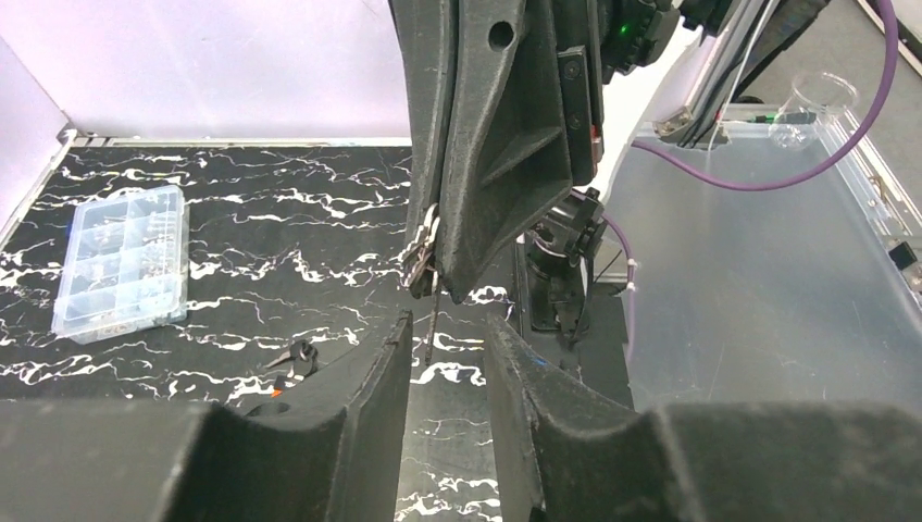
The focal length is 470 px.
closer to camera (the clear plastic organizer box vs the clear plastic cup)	clear plastic organizer box
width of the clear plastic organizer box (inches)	5.7
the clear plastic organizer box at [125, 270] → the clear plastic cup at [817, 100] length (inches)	40.0
